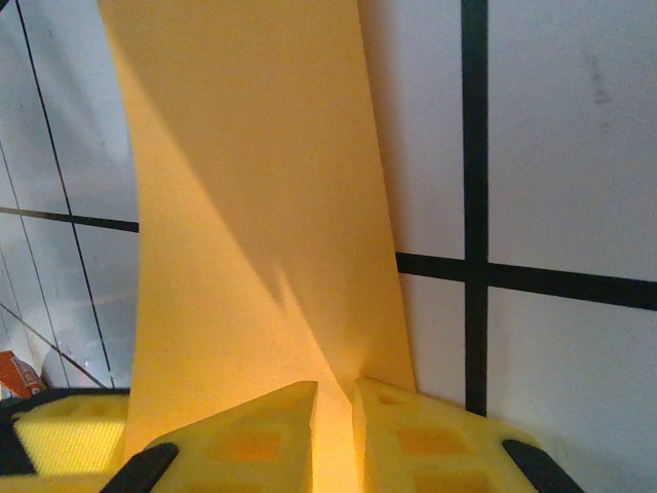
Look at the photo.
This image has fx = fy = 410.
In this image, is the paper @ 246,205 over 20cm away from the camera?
no
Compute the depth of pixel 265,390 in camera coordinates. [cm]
The camera is 12cm from pixel 265,390.
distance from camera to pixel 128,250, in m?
Depth: 0.16m.
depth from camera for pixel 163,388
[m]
Around 0.15m.
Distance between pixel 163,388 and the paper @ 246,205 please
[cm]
Looks like 9cm.
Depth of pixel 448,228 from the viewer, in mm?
69mm or so.
